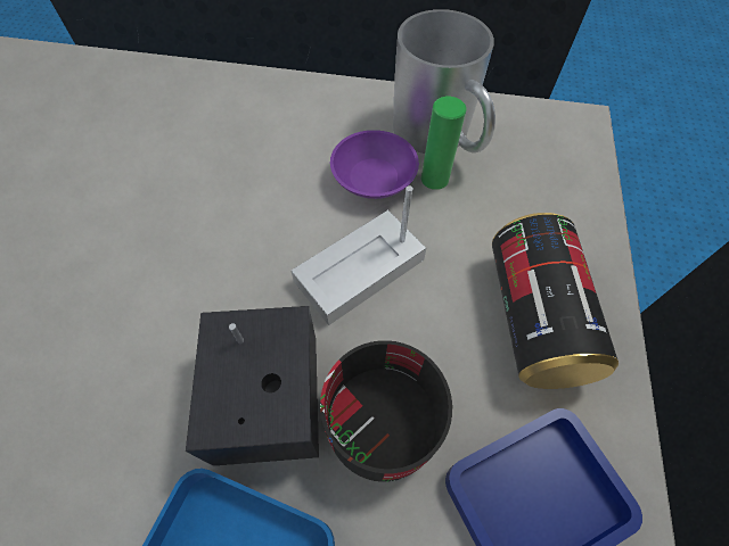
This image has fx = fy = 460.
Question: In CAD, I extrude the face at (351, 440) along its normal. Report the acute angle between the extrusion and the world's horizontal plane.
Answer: ~90°

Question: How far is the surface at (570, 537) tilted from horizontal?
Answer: ~0°

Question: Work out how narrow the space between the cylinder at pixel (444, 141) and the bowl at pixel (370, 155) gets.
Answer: ~0.5cm

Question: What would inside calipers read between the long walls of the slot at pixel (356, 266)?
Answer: ~2.6cm

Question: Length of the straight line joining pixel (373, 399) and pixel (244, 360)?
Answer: ~10.2cm

